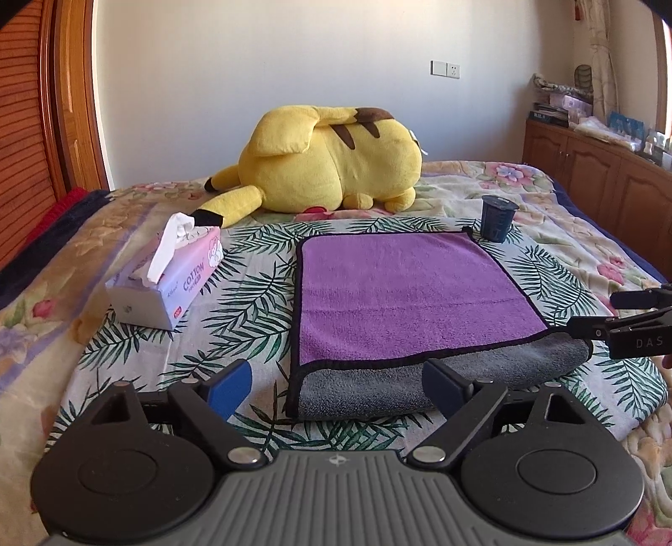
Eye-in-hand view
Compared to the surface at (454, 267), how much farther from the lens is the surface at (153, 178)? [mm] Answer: 1053 millimetres
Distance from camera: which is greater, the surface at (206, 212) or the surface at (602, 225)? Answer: the surface at (602, 225)
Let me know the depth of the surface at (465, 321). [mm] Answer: 312 millimetres
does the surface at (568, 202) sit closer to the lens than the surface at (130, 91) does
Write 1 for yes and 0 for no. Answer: 1
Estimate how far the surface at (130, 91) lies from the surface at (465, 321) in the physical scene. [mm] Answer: 1849 millimetres
